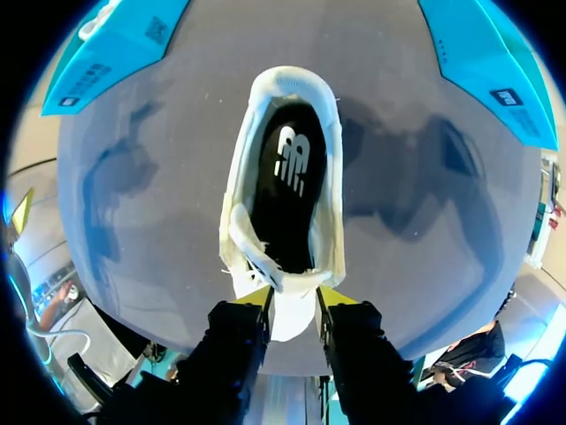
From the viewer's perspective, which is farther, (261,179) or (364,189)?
(364,189)

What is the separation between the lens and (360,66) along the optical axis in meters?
0.157

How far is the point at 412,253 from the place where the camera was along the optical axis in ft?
0.754

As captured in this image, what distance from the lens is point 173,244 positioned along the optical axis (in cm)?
22.9

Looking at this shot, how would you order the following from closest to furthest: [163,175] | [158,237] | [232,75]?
[232,75] → [163,175] → [158,237]

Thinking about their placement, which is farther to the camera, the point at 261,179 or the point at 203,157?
the point at 203,157

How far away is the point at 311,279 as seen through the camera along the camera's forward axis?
105mm

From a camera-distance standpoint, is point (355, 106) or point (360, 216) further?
point (360, 216)

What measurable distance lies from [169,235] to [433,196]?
0.377 metres

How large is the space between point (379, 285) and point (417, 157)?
0.618 ft

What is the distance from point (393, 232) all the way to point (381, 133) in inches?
4.95

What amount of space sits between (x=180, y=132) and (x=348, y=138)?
7.95 inches

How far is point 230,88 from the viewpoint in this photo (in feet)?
0.549

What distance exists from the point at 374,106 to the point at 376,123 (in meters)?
0.021

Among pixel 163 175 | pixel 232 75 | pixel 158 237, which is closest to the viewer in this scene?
pixel 232 75

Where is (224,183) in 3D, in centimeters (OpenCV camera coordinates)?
(-8.3, -3.9, 20.3)

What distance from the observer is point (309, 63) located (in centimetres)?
15.8

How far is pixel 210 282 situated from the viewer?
0.247 meters

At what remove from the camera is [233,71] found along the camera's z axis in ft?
0.525

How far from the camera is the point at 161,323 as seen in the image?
0.973 feet

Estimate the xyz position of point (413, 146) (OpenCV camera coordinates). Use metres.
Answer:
(0.146, -0.088, 0.185)

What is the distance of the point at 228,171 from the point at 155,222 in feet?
0.479

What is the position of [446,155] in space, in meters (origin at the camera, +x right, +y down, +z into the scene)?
(0.209, -0.086, 0.185)
